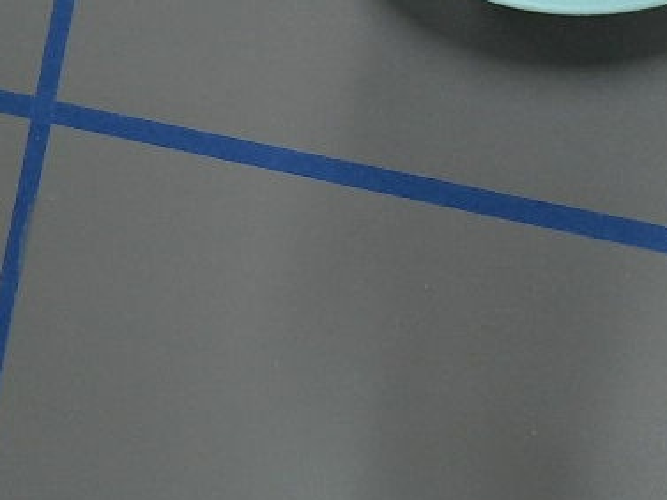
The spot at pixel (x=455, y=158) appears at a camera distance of 32.7 centimeters.
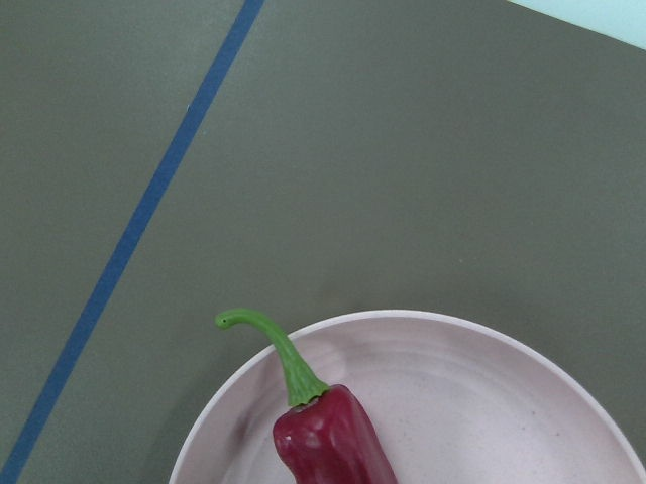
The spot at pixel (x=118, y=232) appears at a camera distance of 25.2 centimeters.
